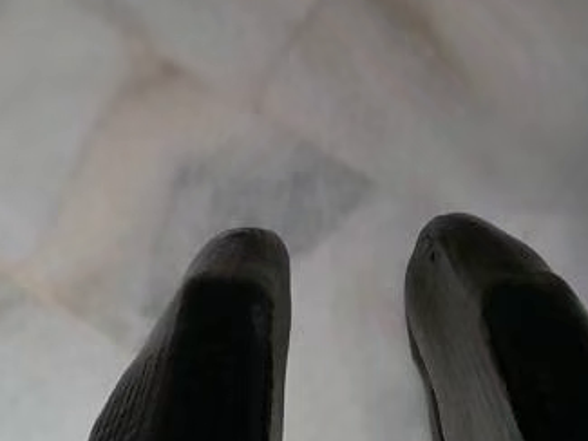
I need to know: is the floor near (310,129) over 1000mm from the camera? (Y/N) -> N
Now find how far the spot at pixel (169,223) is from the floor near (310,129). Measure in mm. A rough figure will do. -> 158
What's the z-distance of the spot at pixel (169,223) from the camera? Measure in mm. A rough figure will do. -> 691
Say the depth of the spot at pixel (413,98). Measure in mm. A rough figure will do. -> 673
